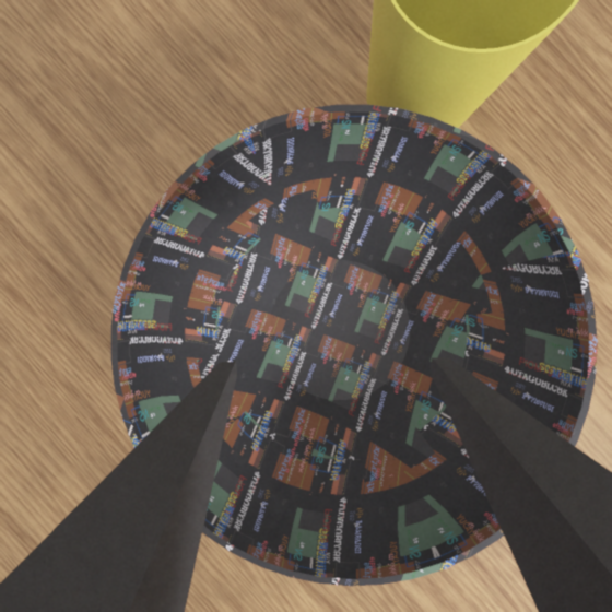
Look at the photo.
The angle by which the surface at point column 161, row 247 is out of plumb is 14 deg.
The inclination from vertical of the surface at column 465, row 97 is 4 deg.
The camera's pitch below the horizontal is 86 deg.
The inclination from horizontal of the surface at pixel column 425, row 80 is 87 deg.
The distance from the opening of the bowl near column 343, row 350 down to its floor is 9.3 cm.
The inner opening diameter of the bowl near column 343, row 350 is 22.7 cm.
